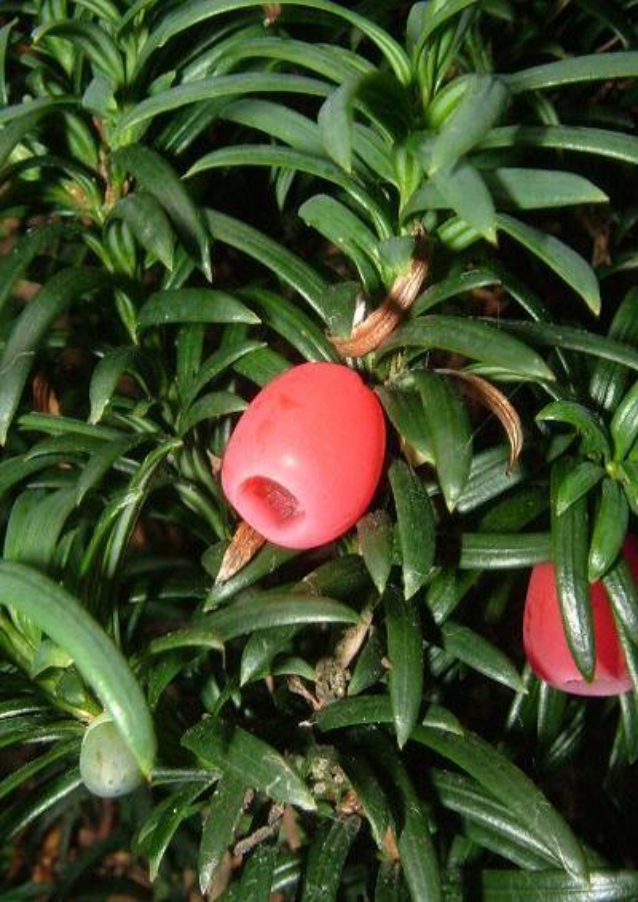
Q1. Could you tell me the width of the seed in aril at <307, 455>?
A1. 1.0 centimetres.

